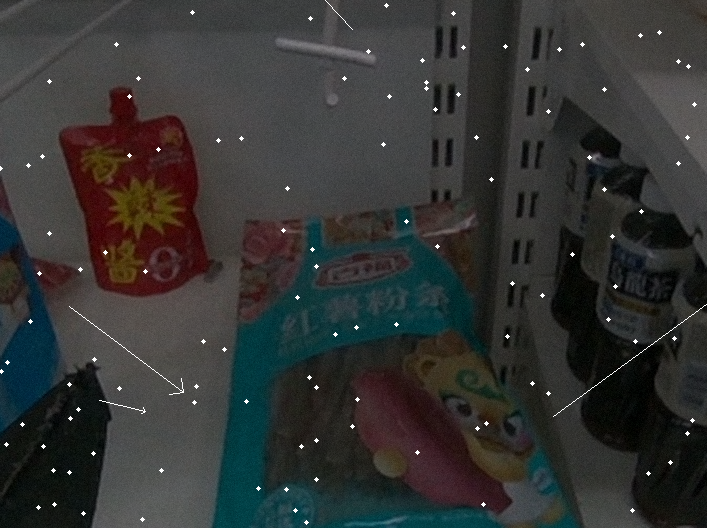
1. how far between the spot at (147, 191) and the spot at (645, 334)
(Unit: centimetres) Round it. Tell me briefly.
Straight line: 39 cm.
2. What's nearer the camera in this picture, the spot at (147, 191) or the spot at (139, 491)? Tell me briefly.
The closer one is the spot at (139, 491).
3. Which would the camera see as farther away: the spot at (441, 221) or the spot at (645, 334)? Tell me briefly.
Farther: the spot at (441, 221)
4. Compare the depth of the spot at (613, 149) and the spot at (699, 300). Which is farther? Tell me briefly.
Probably the spot at (613, 149).
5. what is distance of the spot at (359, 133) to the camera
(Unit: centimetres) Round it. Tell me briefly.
Depth: 70 cm.
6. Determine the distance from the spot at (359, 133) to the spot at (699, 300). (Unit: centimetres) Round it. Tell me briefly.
I'd say 32 cm.
